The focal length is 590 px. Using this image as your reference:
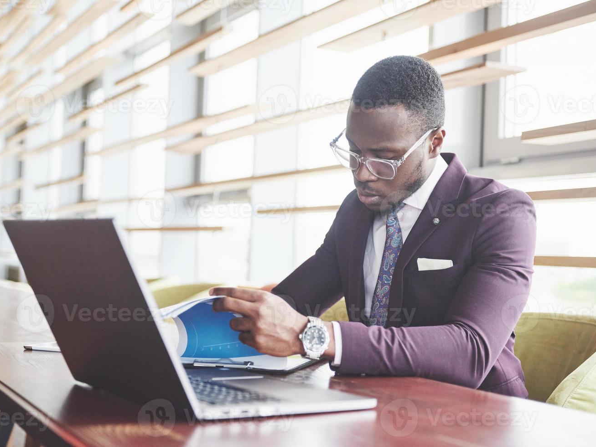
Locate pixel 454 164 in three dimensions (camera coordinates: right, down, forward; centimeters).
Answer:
(39, -15, 146)

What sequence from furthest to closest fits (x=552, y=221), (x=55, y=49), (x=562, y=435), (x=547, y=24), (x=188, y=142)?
(x=55, y=49), (x=188, y=142), (x=552, y=221), (x=547, y=24), (x=562, y=435)

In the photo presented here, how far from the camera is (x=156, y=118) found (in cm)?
500

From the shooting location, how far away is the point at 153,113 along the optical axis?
4945 mm

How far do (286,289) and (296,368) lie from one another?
484 millimetres

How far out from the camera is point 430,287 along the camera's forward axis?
4.30ft

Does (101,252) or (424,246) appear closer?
(101,252)

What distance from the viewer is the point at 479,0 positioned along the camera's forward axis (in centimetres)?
168

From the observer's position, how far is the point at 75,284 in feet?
2.69

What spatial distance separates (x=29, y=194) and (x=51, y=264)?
654cm

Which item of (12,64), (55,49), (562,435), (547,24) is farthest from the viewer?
(12,64)

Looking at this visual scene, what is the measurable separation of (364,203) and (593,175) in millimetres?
1034

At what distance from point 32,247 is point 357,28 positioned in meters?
2.59

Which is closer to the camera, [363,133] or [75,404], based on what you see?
[75,404]

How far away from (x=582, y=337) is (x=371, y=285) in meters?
0.49

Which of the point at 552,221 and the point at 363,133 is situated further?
the point at 552,221

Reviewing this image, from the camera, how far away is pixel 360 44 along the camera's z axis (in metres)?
2.14

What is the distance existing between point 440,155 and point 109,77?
15.3 feet

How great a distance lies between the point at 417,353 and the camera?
3.36 ft

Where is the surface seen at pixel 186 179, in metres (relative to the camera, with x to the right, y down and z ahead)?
(-0.85, -0.34, 4.56)

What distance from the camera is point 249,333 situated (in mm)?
961

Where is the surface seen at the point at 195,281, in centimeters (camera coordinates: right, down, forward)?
(-79, 44, 457)

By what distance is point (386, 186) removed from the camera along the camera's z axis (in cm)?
141
